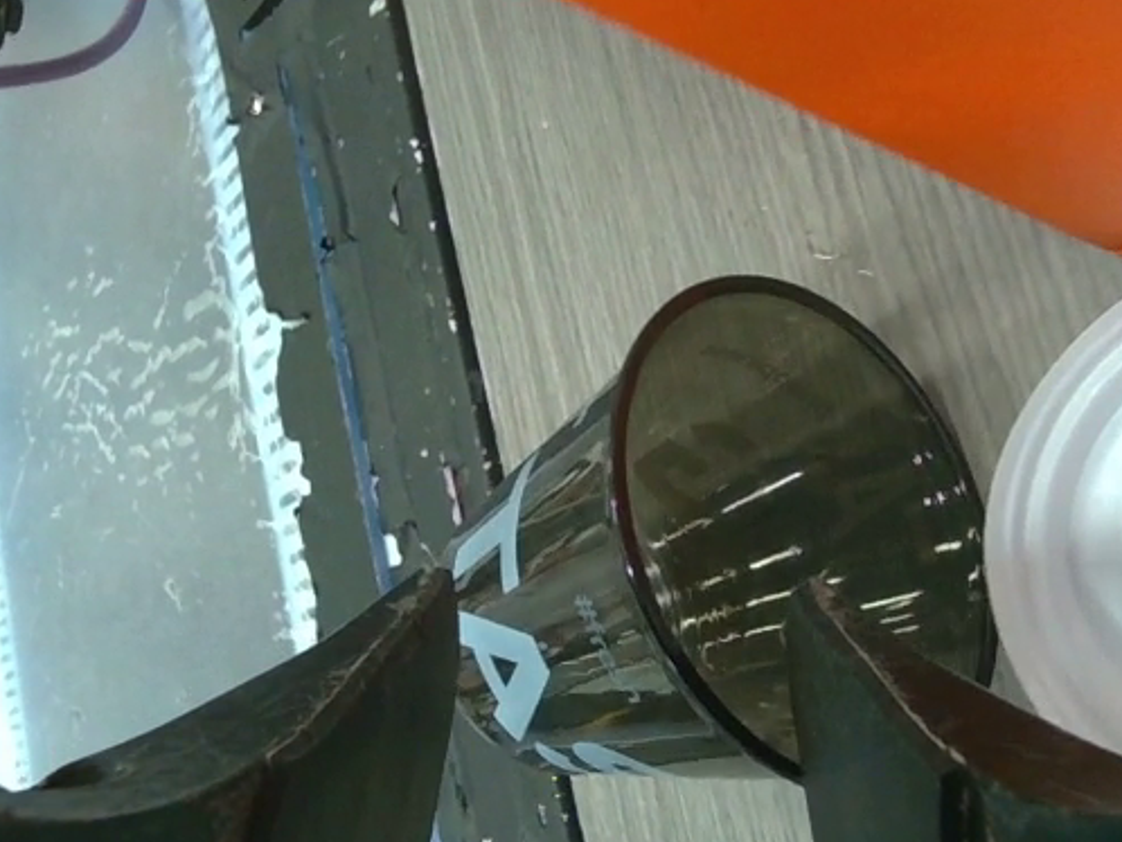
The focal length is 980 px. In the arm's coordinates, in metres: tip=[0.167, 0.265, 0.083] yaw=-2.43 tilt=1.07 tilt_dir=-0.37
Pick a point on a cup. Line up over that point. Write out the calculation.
Cup: at (753, 471)
Where the gripper would land: (619, 600)
Error right in the picture ≈ 0.003 m
Error up in the picture ≈ 0.021 m
Picture right, in the arm's axes = (cos(yaw), sin(yaw)) = (cos(-2.43), sin(-2.43)) = (-0.757, -0.653)
Picture up, in the arm's axes = (-sin(yaw), cos(yaw)) = (0.653, -0.757)
Move = error right × picture right + error up × picture up = 0.003 × (-0.757, -0.653) + 0.021 × (0.653, -0.757) = (0.011, -0.018) m
Goal = tip + move = (0.167, 0.265) + (0.011, -0.018) = (0.178, 0.247) m
Length of the move = √(0.011² + (-0.018)²) = 0.021 m
Lined up before moving (within 0.02 m)? 0.021 ≥ 0.02, so no
